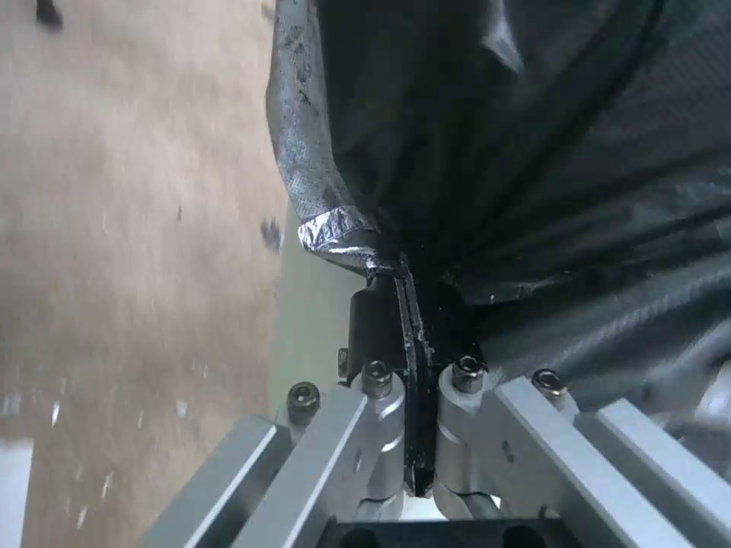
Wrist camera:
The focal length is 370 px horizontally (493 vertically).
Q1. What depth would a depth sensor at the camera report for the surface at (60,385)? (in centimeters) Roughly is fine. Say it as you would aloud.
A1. thirty-nine centimetres

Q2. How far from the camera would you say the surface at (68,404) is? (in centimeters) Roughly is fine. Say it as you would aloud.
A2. thirty-nine centimetres

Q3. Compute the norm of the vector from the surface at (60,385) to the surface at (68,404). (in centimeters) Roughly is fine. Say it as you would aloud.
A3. two centimetres

